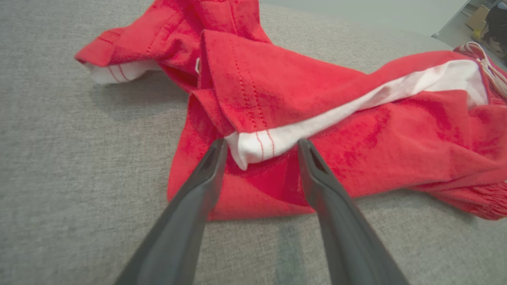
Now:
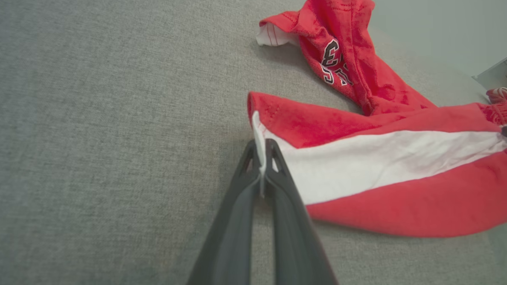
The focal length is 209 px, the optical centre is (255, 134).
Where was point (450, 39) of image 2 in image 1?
[402, 2]
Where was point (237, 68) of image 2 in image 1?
[52, 141]
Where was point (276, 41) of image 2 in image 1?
[123, 76]
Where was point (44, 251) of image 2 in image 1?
out of view
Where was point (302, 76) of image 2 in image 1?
[181, 115]
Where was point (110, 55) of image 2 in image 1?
out of view
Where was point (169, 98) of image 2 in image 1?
out of view
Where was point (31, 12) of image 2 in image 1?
out of view
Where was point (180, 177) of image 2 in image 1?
out of view
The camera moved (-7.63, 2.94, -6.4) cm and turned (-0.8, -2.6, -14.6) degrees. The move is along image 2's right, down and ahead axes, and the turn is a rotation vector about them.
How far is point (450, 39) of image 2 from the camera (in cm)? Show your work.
In image 1: (402, 2)
Lens distortion: too large to triangulate
Estimated depth ≈ 76.0 cm
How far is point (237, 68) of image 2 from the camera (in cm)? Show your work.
In image 1: (52, 141)
Lens distortion: too large to triangulate
Estimated depth ≈ 16.4 cm
